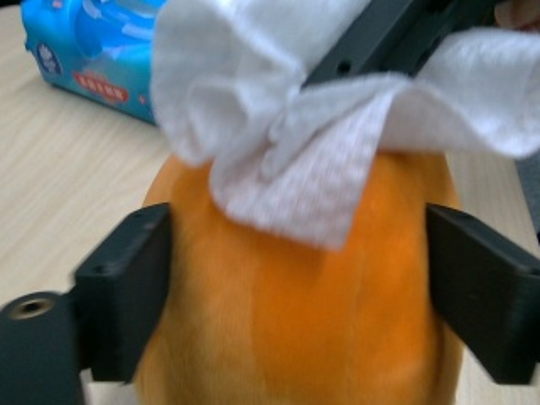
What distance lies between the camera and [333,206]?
0.08 m

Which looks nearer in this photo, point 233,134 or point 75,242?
point 233,134

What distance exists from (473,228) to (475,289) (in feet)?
0.04

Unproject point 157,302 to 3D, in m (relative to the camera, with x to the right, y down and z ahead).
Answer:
(-0.025, 0.022, 0.080)

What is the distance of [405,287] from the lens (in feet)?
0.26

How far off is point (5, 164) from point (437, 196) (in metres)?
0.28

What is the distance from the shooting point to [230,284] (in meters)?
0.08

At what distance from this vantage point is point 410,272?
0.08m

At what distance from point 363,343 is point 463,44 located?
0.07m

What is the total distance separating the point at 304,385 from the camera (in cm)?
8.5

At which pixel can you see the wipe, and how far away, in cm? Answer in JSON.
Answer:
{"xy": [311, 142], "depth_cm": 8.0}

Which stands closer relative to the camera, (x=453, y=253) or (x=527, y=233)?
(x=453, y=253)

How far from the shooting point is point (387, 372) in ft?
0.25

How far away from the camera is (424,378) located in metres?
0.08

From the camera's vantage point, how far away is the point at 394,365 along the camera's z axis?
0.08 meters

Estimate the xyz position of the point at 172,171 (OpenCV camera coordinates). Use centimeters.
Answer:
(-2.6, -0.8, 9.6)

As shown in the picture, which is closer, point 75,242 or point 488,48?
point 488,48
